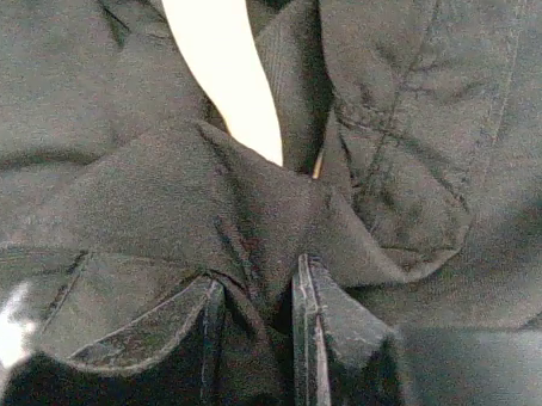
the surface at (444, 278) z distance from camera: 146 millimeters.
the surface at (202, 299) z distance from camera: 104 millimeters.
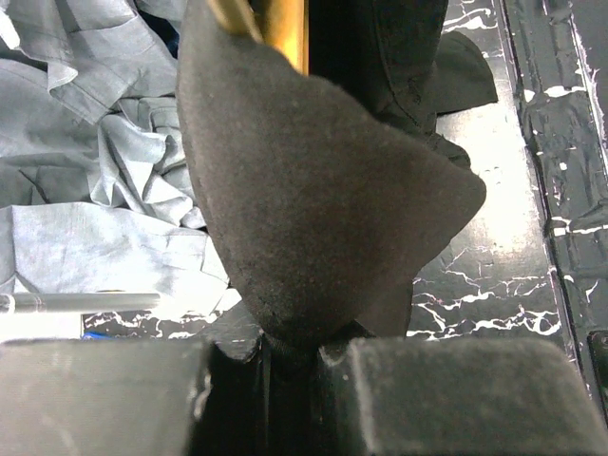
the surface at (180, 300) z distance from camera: 539 millimeters.
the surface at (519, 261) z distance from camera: 436 millimeters.
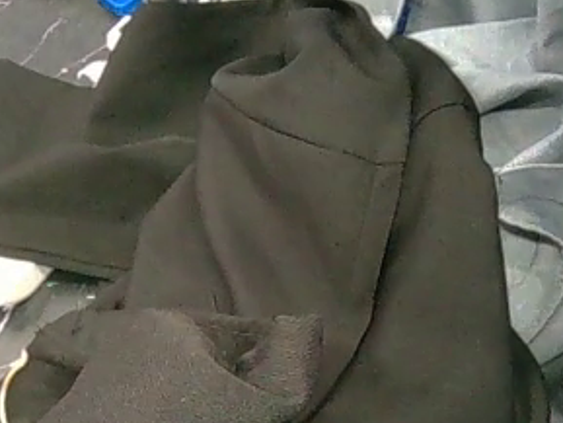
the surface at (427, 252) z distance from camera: 309 millimeters.
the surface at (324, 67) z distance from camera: 352 millimeters.
